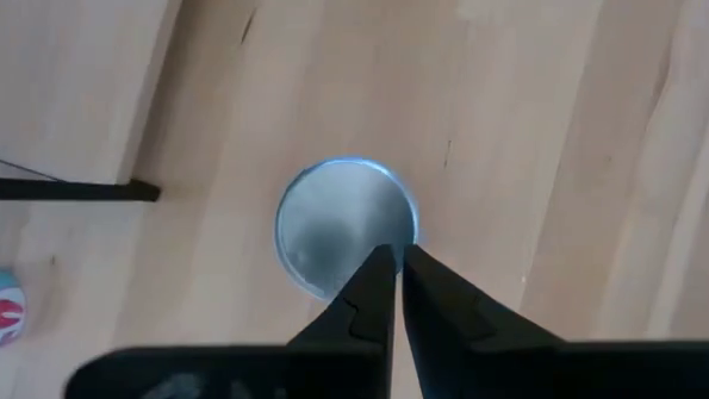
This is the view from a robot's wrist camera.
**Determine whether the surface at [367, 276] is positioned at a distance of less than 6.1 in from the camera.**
Yep.

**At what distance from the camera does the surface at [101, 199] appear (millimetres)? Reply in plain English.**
The surface at [101, 199] appears at a camera distance of 238 mm.

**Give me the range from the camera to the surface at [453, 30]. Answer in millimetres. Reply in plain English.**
The surface at [453, 30] sits 264 mm from the camera.

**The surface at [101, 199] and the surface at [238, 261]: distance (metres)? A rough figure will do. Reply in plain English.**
A string stretched from the surface at [101, 199] to the surface at [238, 261] would measure 0.10 m.

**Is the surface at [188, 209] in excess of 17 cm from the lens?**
Yep.

